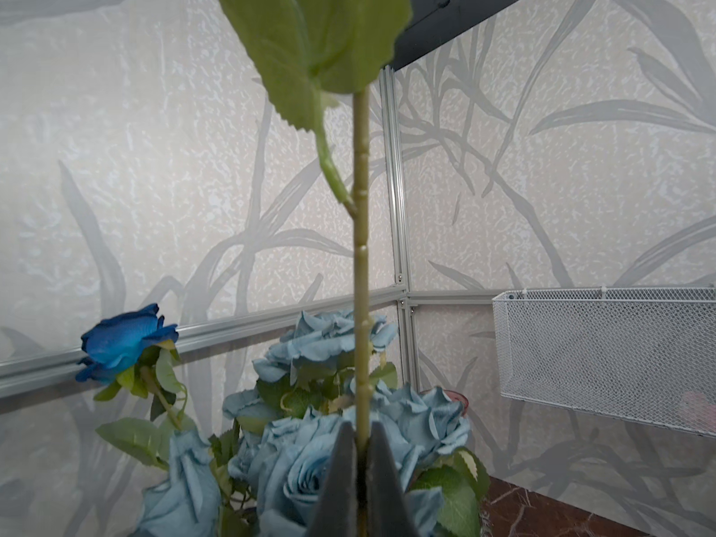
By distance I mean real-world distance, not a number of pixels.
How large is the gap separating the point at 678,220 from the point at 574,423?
395mm

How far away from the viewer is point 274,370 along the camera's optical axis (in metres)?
0.21

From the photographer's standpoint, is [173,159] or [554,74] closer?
[173,159]

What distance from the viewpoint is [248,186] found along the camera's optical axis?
517 mm

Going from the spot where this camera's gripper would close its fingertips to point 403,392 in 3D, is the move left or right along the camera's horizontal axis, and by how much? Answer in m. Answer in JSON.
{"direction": "right", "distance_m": 0.027}

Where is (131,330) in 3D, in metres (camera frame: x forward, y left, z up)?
(0.246, 0.182, -0.046)

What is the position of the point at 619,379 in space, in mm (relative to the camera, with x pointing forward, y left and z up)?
(533, -472, -187)

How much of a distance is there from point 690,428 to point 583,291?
0.22 m

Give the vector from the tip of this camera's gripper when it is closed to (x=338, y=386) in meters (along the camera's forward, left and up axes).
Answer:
(0.126, 0.016, -0.030)

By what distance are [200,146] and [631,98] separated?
728 millimetres

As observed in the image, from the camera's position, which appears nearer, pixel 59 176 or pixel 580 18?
pixel 59 176

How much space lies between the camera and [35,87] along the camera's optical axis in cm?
33.2

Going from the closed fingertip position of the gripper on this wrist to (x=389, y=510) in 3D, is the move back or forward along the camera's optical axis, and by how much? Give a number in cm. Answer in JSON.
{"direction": "back", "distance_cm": 3.3}

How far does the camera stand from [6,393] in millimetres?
280

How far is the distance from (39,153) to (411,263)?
0.70 m

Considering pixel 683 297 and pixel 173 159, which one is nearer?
pixel 173 159

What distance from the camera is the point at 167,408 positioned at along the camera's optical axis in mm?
249

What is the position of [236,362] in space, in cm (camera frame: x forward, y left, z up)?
(48.8, 19.4, -14.0)

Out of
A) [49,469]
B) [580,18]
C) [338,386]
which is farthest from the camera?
[580,18]

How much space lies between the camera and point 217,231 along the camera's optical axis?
0.47 metres

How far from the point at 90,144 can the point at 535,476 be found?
0.95 m

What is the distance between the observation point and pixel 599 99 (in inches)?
21.38

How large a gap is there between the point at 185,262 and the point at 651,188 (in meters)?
0.77

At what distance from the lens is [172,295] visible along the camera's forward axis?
424mm

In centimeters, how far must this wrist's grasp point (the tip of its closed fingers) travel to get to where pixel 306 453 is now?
7.4

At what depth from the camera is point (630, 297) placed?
50.4 centimetres

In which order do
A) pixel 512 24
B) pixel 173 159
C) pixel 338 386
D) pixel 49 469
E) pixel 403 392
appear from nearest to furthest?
1. pixel 403 392
2. pixel 338 386
3. pixel 49 469
4. pixel 173 159
5. pixel 512 24
